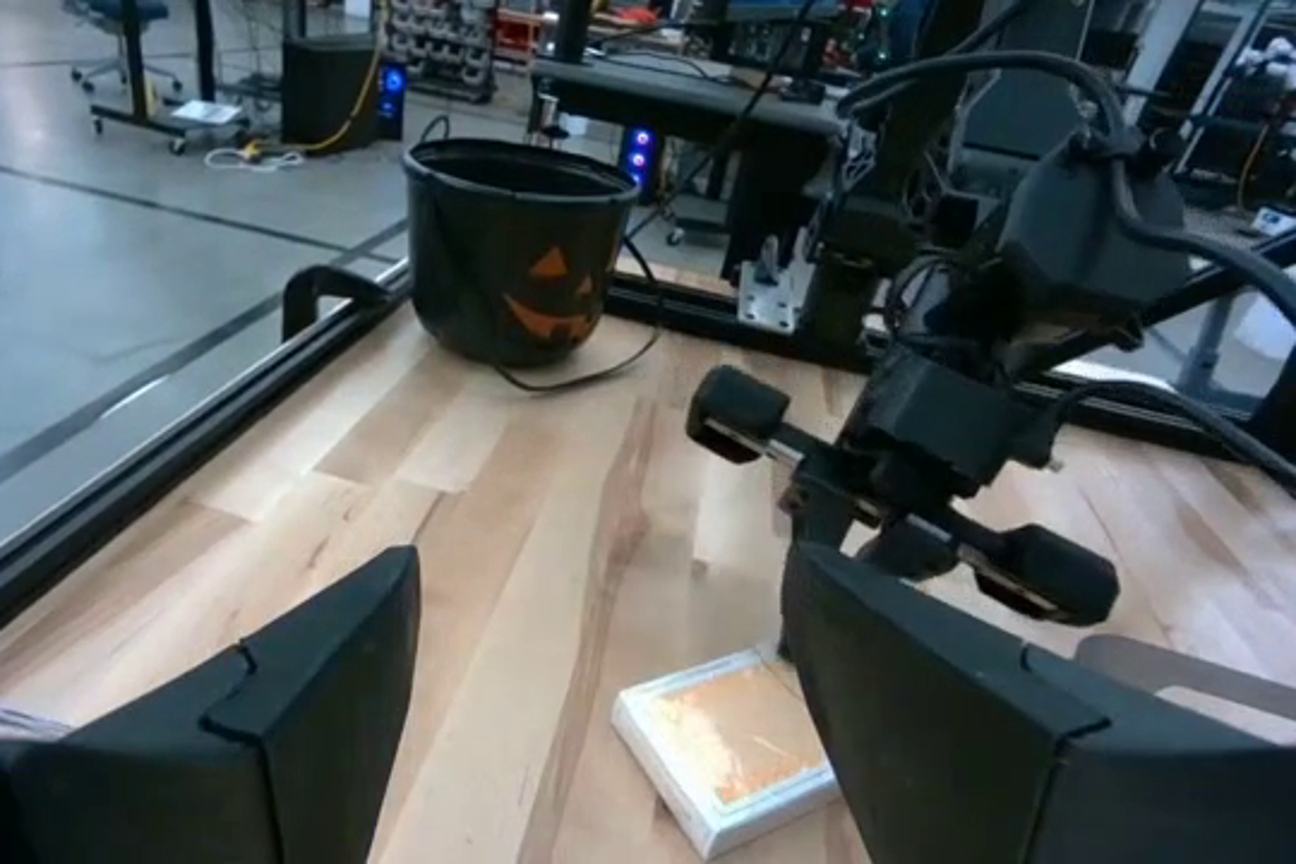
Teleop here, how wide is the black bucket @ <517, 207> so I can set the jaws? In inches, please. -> 5.7 inches wide.
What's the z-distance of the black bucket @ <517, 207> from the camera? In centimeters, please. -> 50.3 centimeters or so.
